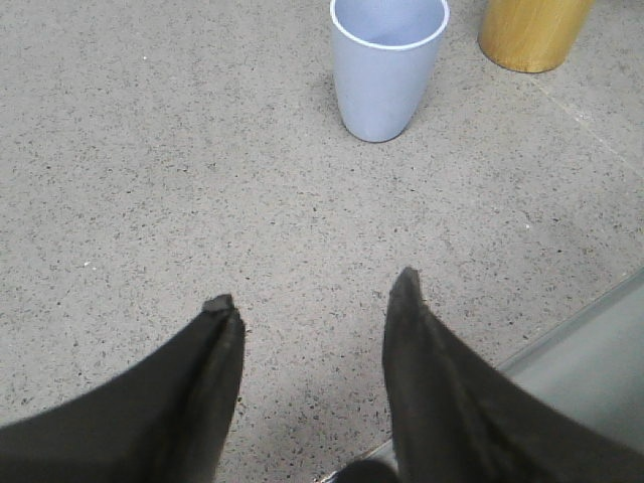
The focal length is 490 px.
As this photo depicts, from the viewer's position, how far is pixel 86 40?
0.47 meters

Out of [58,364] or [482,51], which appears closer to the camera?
[58,364]

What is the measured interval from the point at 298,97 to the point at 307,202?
0.366ft

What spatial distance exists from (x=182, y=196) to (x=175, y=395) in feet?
1.04

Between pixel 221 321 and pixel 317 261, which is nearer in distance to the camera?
pixel 221 321

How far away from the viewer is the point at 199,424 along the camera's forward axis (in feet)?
0.28

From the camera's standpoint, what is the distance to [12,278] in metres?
0.34

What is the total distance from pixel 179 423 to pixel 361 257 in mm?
276

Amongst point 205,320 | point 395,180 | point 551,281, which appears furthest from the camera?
point 395,180

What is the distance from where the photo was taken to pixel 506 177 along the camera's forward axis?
1.260ft

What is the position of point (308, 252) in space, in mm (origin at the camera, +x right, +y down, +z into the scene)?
(-10, 23, 351)

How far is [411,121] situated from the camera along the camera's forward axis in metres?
0.42

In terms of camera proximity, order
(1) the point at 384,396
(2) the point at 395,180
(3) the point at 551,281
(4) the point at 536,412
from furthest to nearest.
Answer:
(2) the point at 395,180 > (3) the point at 551,281 > (1) the point at 384,396 > (4) the point at 536,412

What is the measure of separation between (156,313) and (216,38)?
0.908ft

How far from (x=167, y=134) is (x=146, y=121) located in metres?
0.03

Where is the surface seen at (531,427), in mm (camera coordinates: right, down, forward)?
(29, 29, 69)

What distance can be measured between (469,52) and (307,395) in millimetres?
339

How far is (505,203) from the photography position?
371 millimetres

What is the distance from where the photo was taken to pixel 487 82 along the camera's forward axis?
440 mm

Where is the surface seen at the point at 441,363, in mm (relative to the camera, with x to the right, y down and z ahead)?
(21, 26, 89)

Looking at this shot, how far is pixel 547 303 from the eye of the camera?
0.33m

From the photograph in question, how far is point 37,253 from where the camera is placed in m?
0.35
